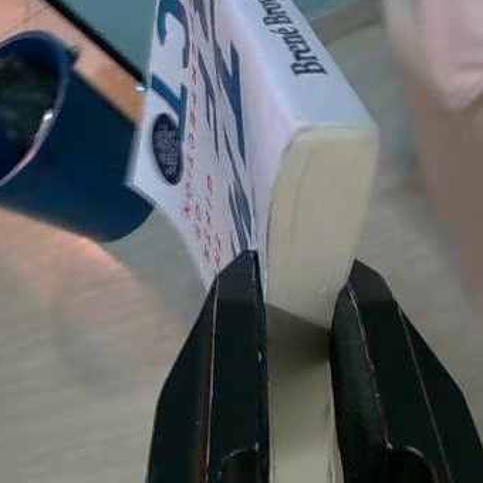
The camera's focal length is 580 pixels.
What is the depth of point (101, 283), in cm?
106.9
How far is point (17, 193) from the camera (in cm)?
86.2
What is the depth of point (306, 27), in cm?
9.8
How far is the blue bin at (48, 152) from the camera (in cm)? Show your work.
True size ≈ 26.7 cm
Opposite edges: (31, 217), (75, 56)
Size in pixels = √((75 − 31)² + (217 − 56)²) = 167 px
Distance = focal length × true size / size in pixels = 580 × 26.7 / 167 = 92.7 cm
